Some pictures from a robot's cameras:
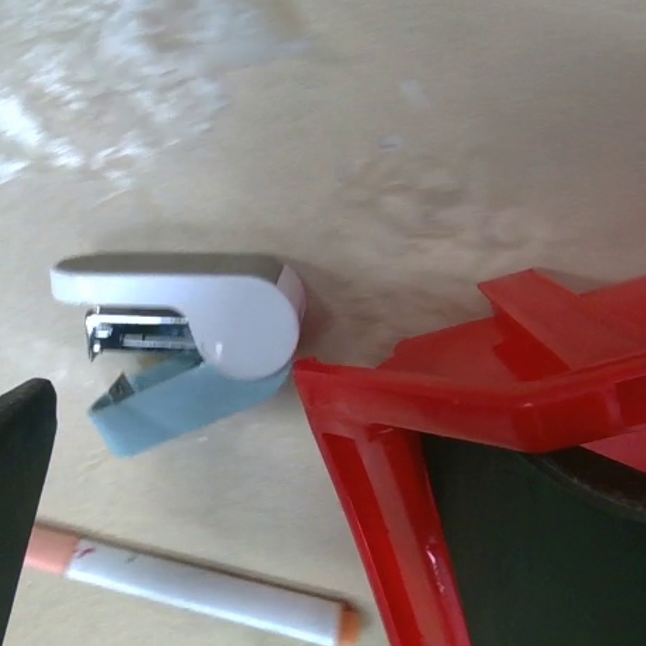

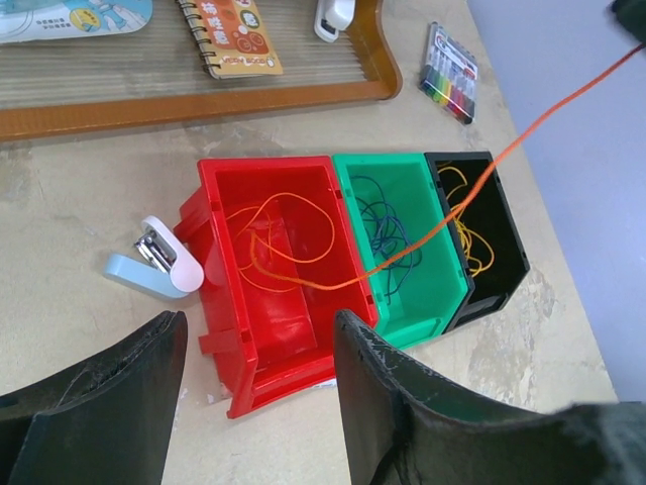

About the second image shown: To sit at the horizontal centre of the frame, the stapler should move right.
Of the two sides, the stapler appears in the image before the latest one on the left.
